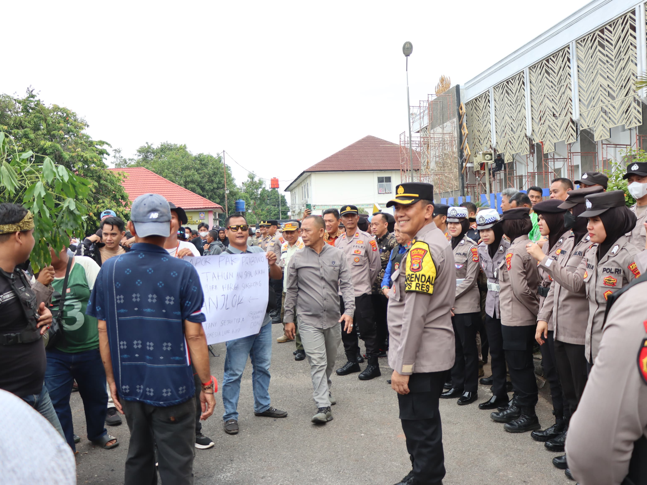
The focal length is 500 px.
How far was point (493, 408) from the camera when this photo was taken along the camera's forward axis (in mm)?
5543

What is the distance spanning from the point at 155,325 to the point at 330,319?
2.94 m

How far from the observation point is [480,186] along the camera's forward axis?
24.4m

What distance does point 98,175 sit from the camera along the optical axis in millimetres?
21685

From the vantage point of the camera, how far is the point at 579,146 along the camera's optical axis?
17.7m

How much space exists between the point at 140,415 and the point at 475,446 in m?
3.05

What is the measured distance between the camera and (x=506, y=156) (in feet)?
69.5

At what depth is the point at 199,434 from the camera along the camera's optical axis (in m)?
4.94

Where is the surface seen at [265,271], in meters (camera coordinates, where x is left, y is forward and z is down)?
(0.64, 5.51, 0.31)

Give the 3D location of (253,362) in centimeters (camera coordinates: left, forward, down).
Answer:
(78, 555, 133)

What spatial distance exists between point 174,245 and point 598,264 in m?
3.75

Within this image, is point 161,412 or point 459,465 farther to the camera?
point 459,465

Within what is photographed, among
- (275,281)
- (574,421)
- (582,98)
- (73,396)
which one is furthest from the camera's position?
(582,98)

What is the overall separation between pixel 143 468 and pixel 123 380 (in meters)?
0.57

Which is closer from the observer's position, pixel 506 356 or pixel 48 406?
pixel 48 406

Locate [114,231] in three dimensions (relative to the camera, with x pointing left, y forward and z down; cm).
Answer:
(248, 594, -13)

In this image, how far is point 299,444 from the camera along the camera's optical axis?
190 inches

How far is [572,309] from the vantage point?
163 inches

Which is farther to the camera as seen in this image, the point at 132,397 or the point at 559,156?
the point at 559,156

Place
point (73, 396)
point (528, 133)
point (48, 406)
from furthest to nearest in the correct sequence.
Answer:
1. point (528, 133)
2. point (73, 396)
3. point (48, 406)

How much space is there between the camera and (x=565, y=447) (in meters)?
1.39

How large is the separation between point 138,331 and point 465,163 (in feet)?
75.5

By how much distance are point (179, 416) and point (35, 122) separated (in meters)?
20.9
